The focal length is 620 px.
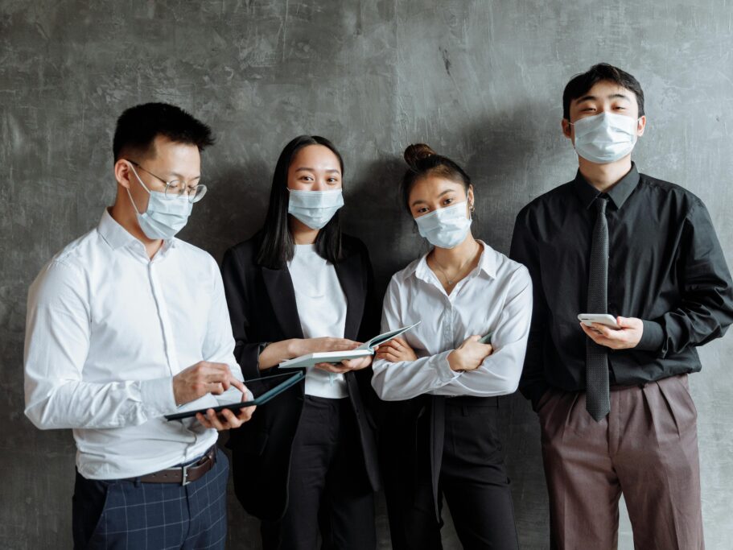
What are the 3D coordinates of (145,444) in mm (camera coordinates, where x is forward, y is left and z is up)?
(1676, 598, -457)

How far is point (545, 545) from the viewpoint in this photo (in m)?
2.58

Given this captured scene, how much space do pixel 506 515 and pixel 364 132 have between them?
1.56m

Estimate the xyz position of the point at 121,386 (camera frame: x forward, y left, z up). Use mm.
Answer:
(1576, 622, -284)

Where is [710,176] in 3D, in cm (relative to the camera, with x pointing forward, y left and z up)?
(242, -136, 39)

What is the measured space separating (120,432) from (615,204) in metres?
1.69

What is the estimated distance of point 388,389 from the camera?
6.78 feet

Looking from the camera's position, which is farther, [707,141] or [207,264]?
[707,141]

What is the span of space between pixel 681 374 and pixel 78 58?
267 centimetres

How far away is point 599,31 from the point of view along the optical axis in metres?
2.43

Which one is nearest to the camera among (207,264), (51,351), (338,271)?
(51,351)

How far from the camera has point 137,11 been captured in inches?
103

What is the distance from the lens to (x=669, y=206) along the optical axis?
2049 mm

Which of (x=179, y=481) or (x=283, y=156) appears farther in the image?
(x=283, y=156)

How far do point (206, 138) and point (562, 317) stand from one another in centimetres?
130

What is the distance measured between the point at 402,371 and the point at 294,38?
1.46m

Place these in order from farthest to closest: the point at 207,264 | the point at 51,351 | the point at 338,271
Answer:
the point at 338,271
the point at 207,264
the point at 51,351

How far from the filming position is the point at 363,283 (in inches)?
90.5

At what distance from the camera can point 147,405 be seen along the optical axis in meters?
1.56

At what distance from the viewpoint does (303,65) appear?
256 centimetres

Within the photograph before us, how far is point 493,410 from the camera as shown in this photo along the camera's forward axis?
2.12 meters

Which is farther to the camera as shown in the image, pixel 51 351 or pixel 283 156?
pixel 283 156

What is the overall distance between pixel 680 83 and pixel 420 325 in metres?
1.42
